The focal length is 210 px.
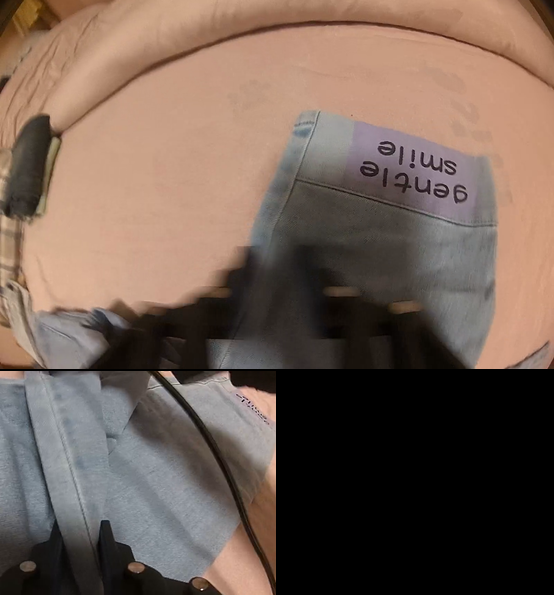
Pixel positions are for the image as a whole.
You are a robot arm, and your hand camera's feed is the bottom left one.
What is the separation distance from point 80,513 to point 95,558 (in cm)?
2.7

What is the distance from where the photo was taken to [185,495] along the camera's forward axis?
6.53 inches

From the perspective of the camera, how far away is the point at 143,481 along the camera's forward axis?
0.517 feet

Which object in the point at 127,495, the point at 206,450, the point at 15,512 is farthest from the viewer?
the point at 206,450

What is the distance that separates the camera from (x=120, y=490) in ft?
0.48

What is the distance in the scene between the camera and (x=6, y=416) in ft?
0.46

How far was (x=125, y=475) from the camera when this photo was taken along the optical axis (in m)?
0.15

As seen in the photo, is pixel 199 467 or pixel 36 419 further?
pixel 199 467

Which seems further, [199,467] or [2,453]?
[199,467]

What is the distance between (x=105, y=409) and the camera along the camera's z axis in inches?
6.63

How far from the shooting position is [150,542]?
13.8cm

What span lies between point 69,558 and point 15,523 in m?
0.04

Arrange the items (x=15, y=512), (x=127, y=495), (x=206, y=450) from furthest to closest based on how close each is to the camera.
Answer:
(x=206, y=450)
(x=127, y=495)
(x=15, y=512)

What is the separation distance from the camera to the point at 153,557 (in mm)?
133

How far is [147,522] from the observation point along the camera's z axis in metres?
0.14

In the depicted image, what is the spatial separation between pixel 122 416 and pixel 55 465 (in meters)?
0.08

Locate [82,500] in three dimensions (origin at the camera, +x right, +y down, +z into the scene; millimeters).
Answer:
(-32, 10, 120)

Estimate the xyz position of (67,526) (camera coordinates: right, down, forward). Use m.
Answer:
(-0.038, 0.024, 0.110)

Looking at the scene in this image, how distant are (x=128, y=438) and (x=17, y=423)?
0.09m

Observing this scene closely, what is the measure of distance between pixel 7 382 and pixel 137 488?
152 millimetres

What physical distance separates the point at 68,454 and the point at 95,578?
0.253ft

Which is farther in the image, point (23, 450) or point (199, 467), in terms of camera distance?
point (199, 467)

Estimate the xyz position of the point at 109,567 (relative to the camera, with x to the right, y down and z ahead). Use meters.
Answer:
(-0.011, 0.036, 0.087)
